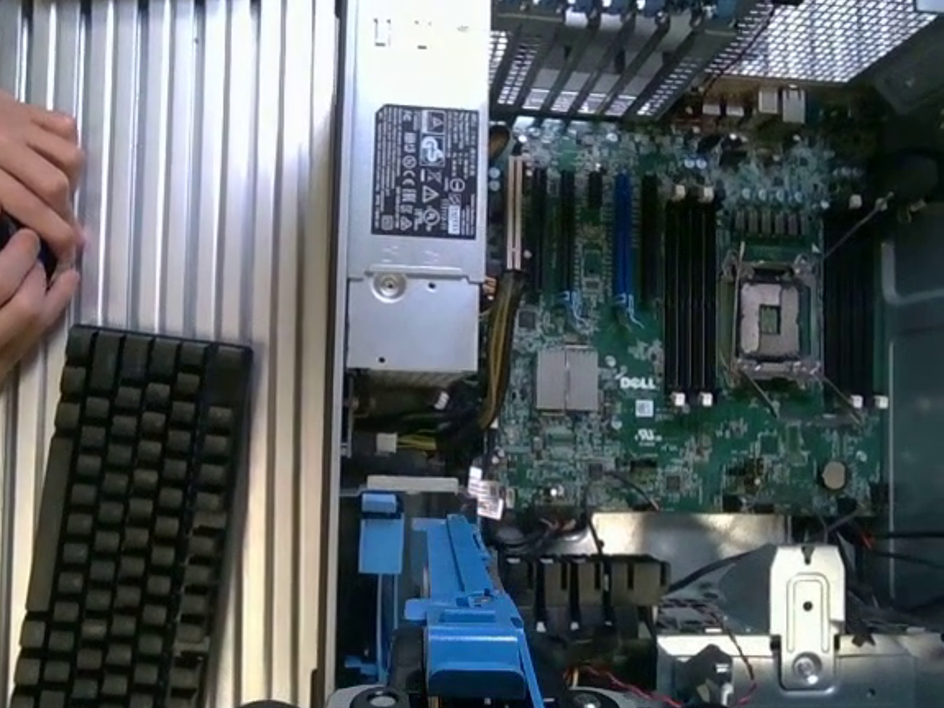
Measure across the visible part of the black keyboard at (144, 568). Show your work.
Real size ≈ 12.1 cm
Edge pixels: (34, 551), (219, 581)
Size in pixels = √((219 - 34)² + (581 - 551)²) = 187 px
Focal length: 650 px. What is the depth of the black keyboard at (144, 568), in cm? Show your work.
Depth = focal length × real size / size in pixels = 650 × 12.1 / 187 = 42.1 cm
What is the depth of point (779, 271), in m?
0.477
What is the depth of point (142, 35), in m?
0.477
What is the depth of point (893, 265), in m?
0.482
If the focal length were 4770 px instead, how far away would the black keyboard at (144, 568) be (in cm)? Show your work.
Depth = focal length × real size / size in pixels = 4770 × 12.1 / 187 = 308.6 cm
